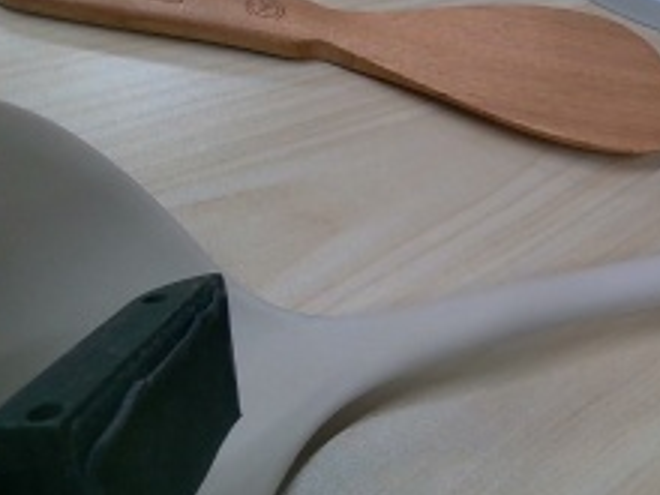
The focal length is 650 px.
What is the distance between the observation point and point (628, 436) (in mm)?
144

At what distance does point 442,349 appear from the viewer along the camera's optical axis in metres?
0.15

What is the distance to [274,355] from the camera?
14.5cm

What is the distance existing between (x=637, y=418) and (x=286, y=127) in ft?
0.40

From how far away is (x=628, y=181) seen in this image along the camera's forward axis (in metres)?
0.20

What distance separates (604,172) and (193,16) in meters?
0.13

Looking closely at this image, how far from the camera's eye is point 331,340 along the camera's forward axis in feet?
0.49

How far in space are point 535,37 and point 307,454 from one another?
16.8 cm

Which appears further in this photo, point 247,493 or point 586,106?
point 586,106

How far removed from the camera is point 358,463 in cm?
13.6

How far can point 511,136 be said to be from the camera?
0.20 m

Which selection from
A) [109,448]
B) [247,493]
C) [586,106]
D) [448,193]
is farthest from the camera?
[586,106]

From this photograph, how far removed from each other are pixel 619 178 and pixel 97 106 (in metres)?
0.15

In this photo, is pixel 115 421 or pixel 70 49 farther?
pixel 70 49

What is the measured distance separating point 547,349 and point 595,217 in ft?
0.17

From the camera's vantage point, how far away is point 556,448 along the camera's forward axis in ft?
0.46

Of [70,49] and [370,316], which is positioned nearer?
[370,316]

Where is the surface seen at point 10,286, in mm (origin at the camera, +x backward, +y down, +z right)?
(-117, 6, -51)

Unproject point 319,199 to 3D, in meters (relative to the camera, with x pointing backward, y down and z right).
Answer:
(-0.177, -0.013, -0.002)

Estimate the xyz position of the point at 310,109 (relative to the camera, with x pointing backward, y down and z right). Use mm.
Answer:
(-197, -41, -5)

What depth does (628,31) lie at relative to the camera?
0.23 metres

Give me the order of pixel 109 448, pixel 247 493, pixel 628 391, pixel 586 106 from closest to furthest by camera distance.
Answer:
pixel 109 448 → pixel 247 493 → pixel 628 391 → pixel 586 106

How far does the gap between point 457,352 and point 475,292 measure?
0.02 meters
